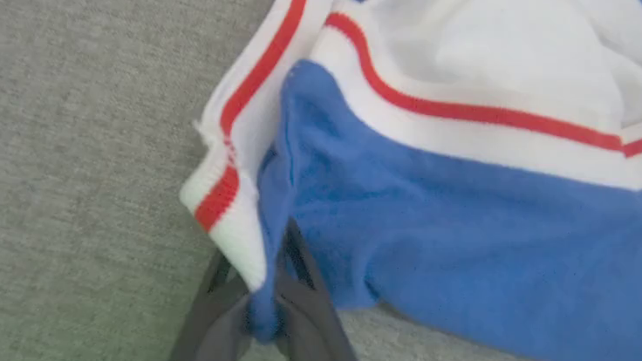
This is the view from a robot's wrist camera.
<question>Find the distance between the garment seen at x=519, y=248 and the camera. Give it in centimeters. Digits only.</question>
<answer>11.7</answer>
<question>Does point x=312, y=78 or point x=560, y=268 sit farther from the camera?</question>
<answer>point x=560, y=268</answer>
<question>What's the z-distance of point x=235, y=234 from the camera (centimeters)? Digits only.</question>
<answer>8.0</answer>
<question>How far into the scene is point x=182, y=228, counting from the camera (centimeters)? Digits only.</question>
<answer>9.8</answer>
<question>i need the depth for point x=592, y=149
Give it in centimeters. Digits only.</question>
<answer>12.7</answer>
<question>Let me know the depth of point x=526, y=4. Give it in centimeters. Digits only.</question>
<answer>13.1</answer>
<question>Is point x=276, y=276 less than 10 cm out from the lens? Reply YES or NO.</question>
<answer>YES</answer>
